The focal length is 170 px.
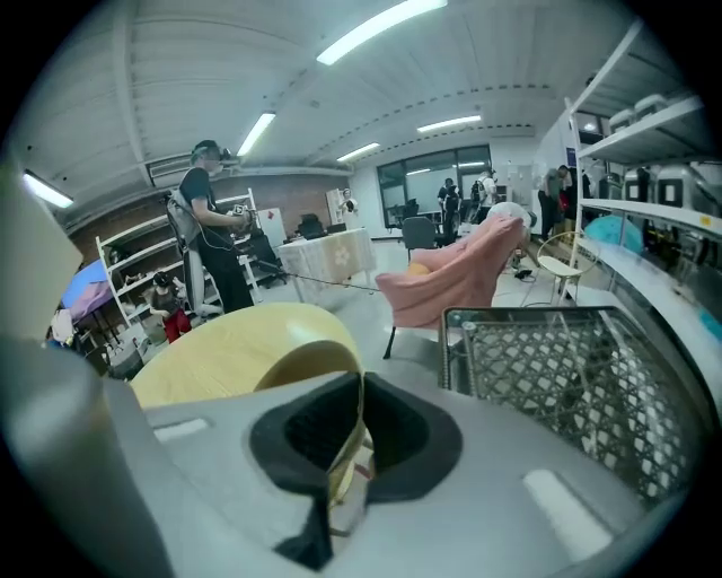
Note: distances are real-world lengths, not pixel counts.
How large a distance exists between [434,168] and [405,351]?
511.4 centimetres

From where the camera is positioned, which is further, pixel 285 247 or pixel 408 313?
pixel 285 247

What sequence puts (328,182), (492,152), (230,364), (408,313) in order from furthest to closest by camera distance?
(328,182), (492,152), (408,313), (230,364)

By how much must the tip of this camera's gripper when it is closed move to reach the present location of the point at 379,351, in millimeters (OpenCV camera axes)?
(131, 426, 1115)

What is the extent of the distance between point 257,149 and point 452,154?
4823mm

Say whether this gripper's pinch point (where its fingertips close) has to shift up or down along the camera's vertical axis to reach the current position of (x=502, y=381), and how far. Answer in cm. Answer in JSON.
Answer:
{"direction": "down", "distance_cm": 11.0}

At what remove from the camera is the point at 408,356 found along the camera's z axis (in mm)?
1137

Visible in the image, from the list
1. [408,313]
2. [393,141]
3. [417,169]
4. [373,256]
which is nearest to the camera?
[408,313]

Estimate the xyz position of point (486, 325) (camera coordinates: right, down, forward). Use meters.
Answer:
(0.300, 0.092, 0.352)

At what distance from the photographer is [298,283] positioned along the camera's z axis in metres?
1.899

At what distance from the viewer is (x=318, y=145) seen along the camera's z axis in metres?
3.341

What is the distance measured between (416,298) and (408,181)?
16.953ft

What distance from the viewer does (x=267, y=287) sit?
3.136 metres

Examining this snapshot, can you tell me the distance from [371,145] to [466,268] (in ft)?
14.290

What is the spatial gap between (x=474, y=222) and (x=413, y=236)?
133.23 inches

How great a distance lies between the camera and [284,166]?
3.592 m

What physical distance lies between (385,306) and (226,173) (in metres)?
4.220

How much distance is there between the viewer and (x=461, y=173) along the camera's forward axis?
3.754 metres

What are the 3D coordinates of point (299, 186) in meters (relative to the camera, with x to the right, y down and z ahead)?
(-1.798, -2.862, 4.210)

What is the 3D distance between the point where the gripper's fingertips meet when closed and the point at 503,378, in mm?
304

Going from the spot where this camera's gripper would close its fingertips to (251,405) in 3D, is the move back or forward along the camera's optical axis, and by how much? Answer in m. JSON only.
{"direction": "back", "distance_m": 0.047}

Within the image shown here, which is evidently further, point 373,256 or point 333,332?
point 373,256

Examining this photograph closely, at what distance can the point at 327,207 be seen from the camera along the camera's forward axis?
5.085 m

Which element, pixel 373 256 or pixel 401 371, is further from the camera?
pixel 373 256

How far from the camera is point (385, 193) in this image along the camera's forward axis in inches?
203.06

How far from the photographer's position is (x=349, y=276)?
1.743 m

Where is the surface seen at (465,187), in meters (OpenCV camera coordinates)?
(2.854, -2.793, 3.901)
